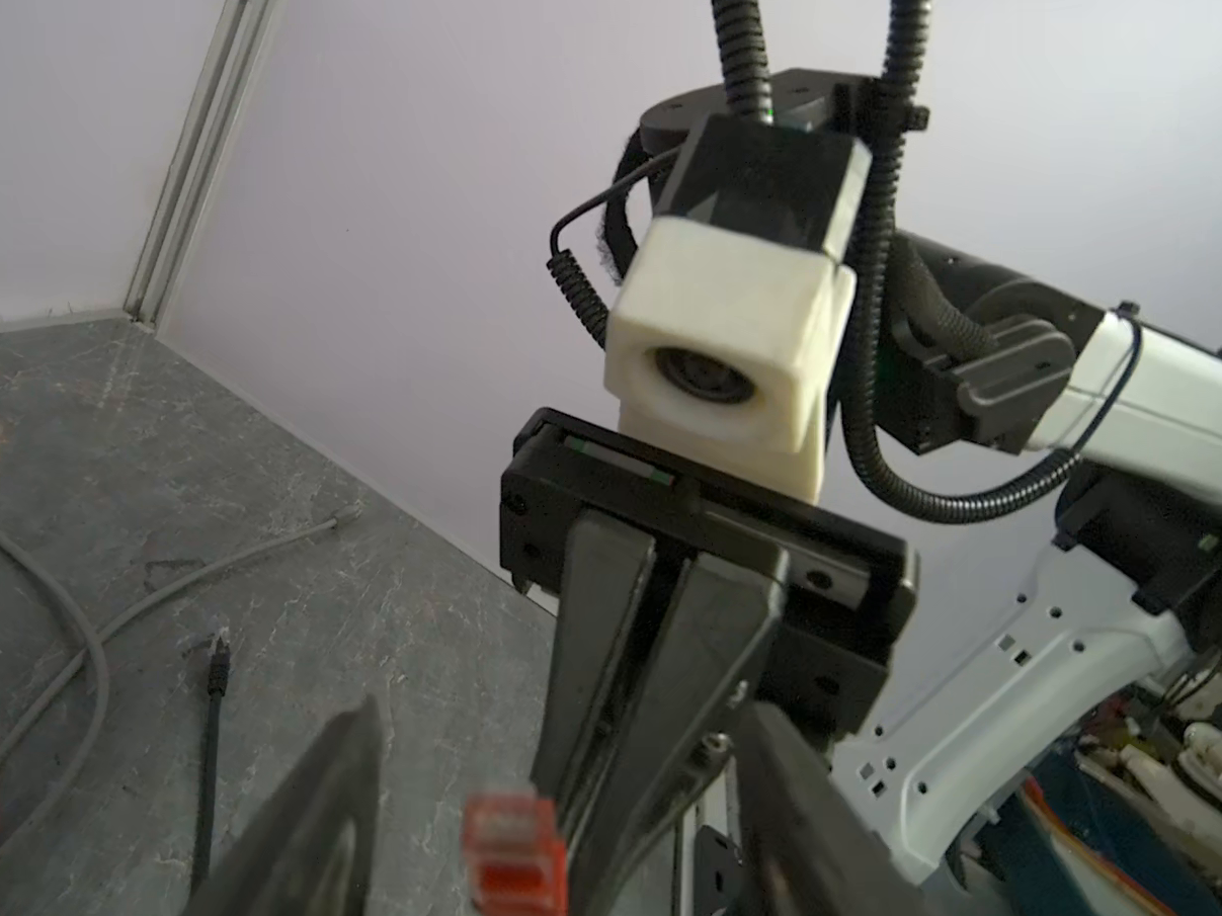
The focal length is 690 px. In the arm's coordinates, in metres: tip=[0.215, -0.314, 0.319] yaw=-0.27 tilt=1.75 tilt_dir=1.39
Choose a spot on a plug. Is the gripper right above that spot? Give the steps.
Plug: at (512, 863)
Going straight down, the gripper lands at: (512, 805)
Gap right in the picture ≈ 0.002 m
Gap up in the picture ≈ -0.004 m
Picture right, in the arm's axes = (cos(yaw), sin(yaw)) = (cos(-0.27), sin(-0.27)) = (0.964, -0.267)
Picture up, in the arm's axes = (-sin(yaw), cos(yaw)) = (0.267, 0.964)
Move = gap right × picture right + gap up × picture up = 0.002 × (0.964, -0.267) + (-0.004) × (0.267, 0.964) = (0.001, -0.004) m
Target = tip + move = (0.215, -0.314) + (0.001, -0.004) = (0.216, -0.318) m
Distance to move = √(0.001² + (-0.004)²) = 0.004 m
Lined up (within 0.02 m)? 0.004 < 0.02, so yes
